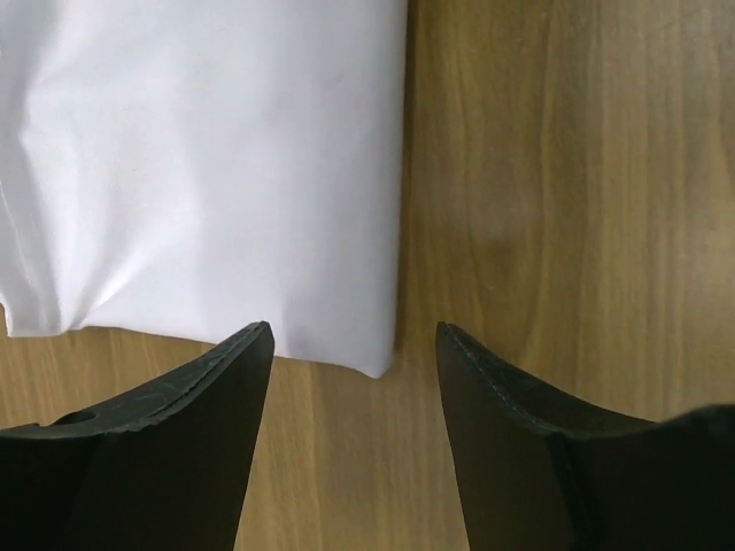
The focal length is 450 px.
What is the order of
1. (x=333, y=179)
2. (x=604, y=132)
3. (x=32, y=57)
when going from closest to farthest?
(x=604, y=132) < (x=333, y=179) < (x=32, y=57)

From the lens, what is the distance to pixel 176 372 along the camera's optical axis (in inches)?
3.90

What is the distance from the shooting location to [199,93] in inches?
6.67

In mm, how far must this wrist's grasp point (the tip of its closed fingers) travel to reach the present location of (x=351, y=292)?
26

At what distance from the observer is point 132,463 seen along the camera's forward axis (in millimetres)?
63

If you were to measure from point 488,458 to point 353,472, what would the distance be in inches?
4.75

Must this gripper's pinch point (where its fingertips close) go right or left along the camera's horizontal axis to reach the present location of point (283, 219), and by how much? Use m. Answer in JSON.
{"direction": "left", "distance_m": 0.028}

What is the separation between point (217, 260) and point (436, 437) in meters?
0.113

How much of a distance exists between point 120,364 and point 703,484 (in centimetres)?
24.9

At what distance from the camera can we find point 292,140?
0.164m

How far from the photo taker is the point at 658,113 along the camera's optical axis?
0.133 metres

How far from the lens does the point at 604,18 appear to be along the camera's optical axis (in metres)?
0.134

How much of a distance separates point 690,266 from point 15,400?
1.125 ft

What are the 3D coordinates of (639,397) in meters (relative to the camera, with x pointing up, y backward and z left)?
(-0.039, -0.148, -0.089)

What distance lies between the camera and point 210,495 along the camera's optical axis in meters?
0.093

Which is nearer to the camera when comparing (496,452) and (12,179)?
(496,452)

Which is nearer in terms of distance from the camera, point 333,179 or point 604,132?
point 604,132

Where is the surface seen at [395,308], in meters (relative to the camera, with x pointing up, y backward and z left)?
(-0.010, -0.172, -0.010)

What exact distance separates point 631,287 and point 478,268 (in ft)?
0.160

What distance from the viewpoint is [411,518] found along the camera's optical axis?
186mm

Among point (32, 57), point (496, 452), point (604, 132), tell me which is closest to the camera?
point (496, 452)

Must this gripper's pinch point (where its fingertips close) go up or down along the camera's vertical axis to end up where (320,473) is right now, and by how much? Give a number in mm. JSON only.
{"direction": "down", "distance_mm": 68}

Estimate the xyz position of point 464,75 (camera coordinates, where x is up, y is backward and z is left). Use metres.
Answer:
(0.069, -0.150, -0.031)

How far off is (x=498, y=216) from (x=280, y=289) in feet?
0.286

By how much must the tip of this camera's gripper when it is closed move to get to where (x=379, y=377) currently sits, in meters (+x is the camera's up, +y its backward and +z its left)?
(-0.022, -0.030, -0.009)

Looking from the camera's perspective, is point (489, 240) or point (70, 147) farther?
point (70, 147)

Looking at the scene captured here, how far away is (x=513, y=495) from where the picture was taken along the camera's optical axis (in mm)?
70
